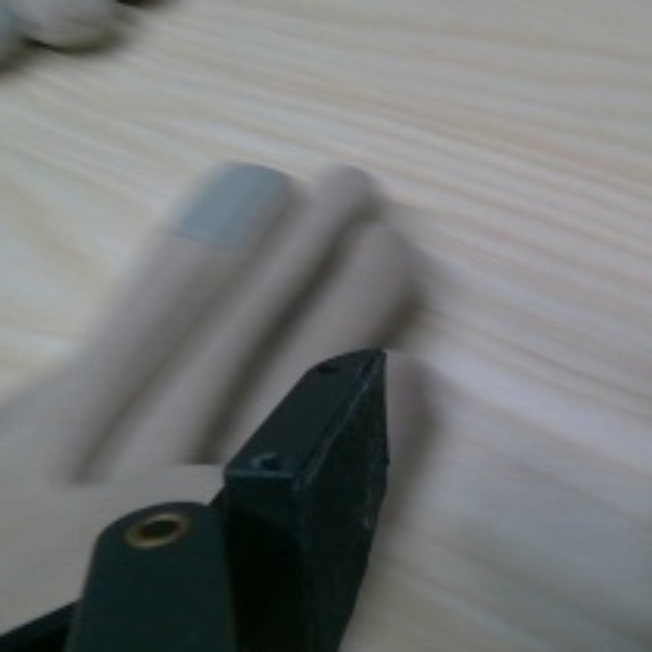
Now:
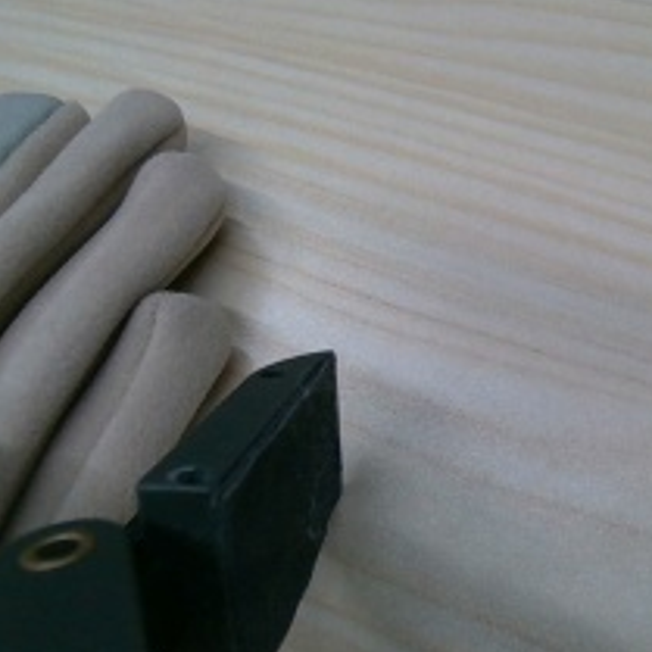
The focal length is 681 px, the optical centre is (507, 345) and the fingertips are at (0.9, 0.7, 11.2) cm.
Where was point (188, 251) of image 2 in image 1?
[391, 312]
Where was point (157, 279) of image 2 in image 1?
[369, 337]
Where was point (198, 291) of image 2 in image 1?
[400, 348]
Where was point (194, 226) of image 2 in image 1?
[398, 291]
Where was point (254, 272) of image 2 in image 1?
[442, 331]
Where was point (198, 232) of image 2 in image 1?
[397, 295]
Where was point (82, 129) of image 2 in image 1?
[302, 202]
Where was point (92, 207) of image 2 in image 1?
[316, 273]
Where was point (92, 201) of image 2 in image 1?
[315, 268]
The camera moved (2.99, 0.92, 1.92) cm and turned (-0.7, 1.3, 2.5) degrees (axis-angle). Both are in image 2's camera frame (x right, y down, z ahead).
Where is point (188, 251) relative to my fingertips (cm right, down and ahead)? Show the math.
Same point in image 1: (391, 312)
Lens distortion: small
Without the rotation = (391, 312) rotated by (0.7, -1.3, -2.5) degrees = (373, 309)
Shift in x = 373 - 188 = 185 px
Pixels from centre = 373 - 507 = -134 px
Depth = (focal length * move right - pixels from centre * move ahead) / shift = (681 * 2.99 - (-134) * 1.92) / 185 = (2036.19 - (-257.28)) / 185 = 2293.47 / 185 = 12.4 cm
Right of the camera = (x - centre x) * depth / focal length = (188 - 507) * 12.4 / 681 = -5.8 cm
Down from the camera = (y - centre y) * depth / focal length = (251 - 345) * 12.4 / 681 = -1.7 cm
Offset = (right, down, depth) - fingertips = (-5.8, -1.7, 12.4) - (0.9, 0.7, 11.2) = (-6.7, -2.4, 1.2) cm
Would closing now pinch that exact spot? no
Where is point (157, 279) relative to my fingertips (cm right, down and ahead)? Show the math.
Same point in image 1: (369, 337)
Lens distortion: small
Without the rotation = (369, 337) rotated by (0.7, -1.3, -2.5) degrees = (352, 335)
Shift in x = 352 - 157 = 195 px
Pixels from centre = 352 - 507 = -155 px
Depth = (focal length * move right - pixels from centre * move ahead) / shift = (681 * 2.99 - (-155) * 1.92) / 195 = (2036.19 - (-297.6)) / 195 = 2333.79 / 195 = 12.0 cm
Right of the camera = (x - centre x) * depth / focal length = (157 - 507) * 12.0 / 681 = -6.2 cm
Down from the camera = (y - centre y) * depth / focal length = (279 - 345) * 12.0 / 681 = -1.2 cm
Offset = (right, down, depth) - fingertips = (-6.2, -1.2, 12.0) - (0.9, 0.7, 11.2) = (-7.1, -1.9, 0.8) cm
Would closing now pinch that exact spot? no
